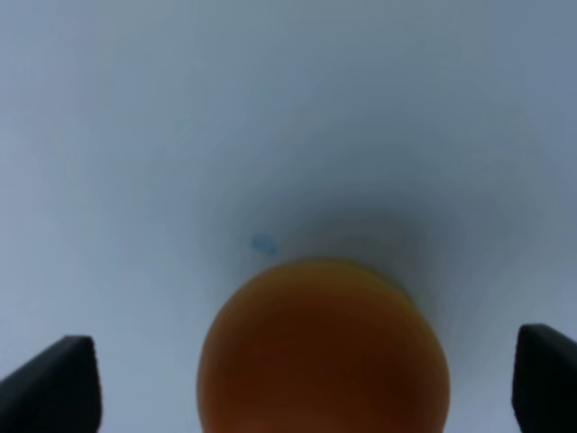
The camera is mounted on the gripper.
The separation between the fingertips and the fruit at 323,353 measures 0.5 in.
